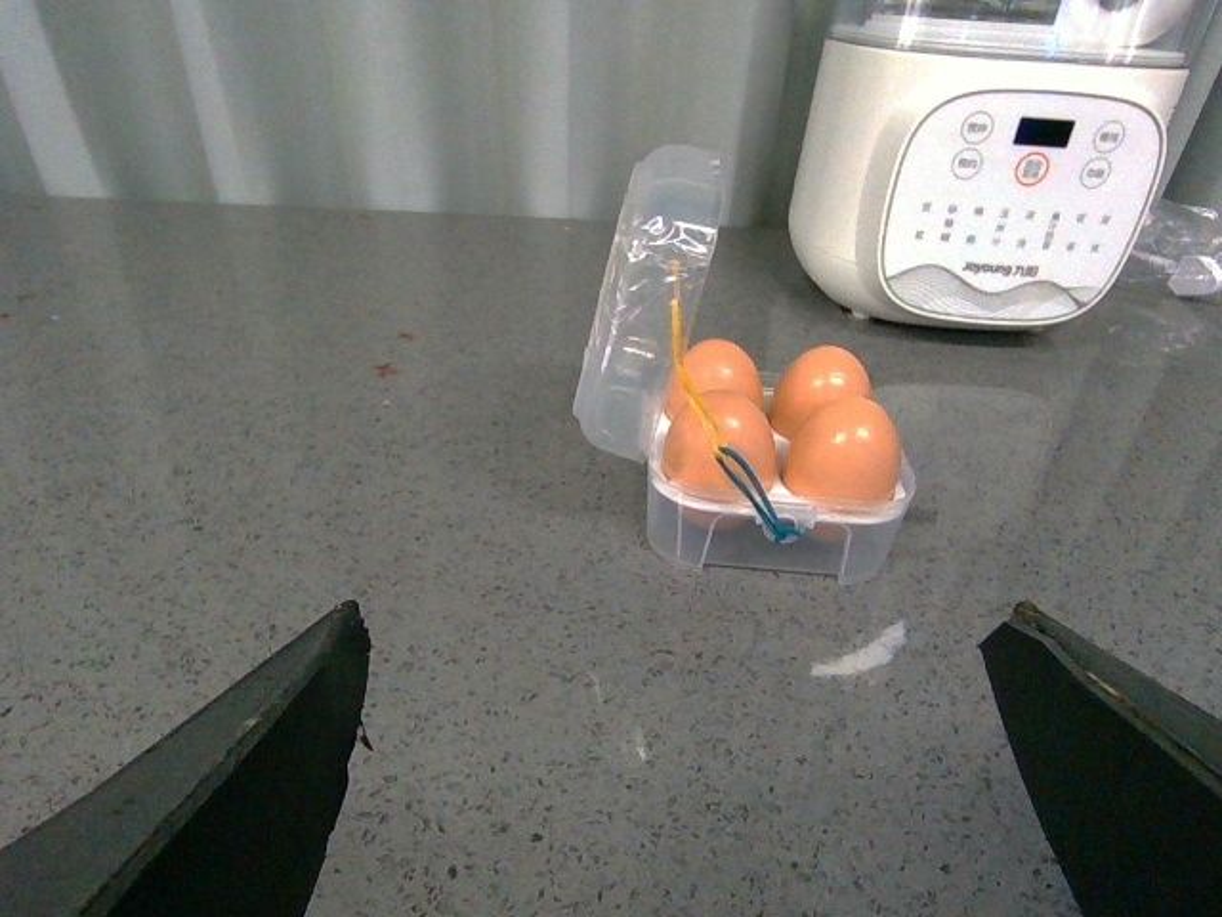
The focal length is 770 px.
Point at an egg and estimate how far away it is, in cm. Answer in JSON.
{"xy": [842, 463], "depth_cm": 26.4}
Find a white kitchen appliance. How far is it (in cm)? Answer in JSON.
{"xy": [986, 148], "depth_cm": 41.4}
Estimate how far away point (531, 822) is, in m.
0.196
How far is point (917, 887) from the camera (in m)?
0.186
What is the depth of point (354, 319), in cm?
48.7
